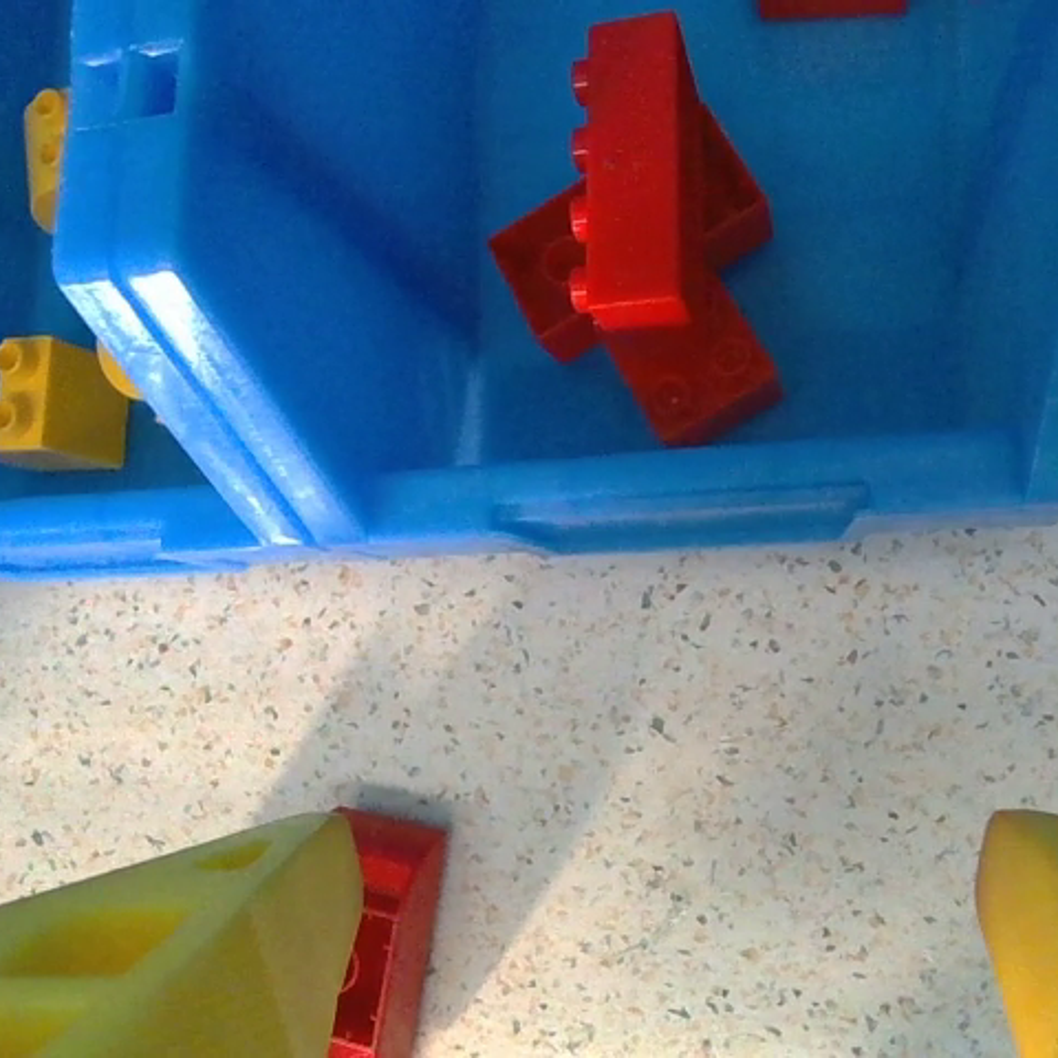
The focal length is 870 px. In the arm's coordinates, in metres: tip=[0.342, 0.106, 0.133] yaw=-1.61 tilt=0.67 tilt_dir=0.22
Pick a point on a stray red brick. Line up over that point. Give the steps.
Stray red brick: pixel (386, 937)
Going straight down, the gripper lands at: (765, 767)
Error right in the image: about -0.088 m
Error up in the image: about -0.037 m
Image right, in the arm's axes = (cos(yaw), sin(yaw)) = (cos(-1.61), sin(-1.61)) = (-0.039, -0.999)
Image up, in the arm's axes = (-sin(yaw), cos(yaw)) = (0.999, -0.039)
Move = error right * image right + error up * image up = -0.088 * (-0.039, -0.999) + (-0.037) * (0.999, -0.039) = (-0.034, 0.089) m
Goal = tip + move = (0.342, 0.106) + (-0.034, 0.089) = (0.308, 0.195) m
Length of the move = sqrt((-0.034)^2 + 0.089^2) = 0.095 m
Already lined up (within 0.02 m)? 0.095 >= 0.02, so no
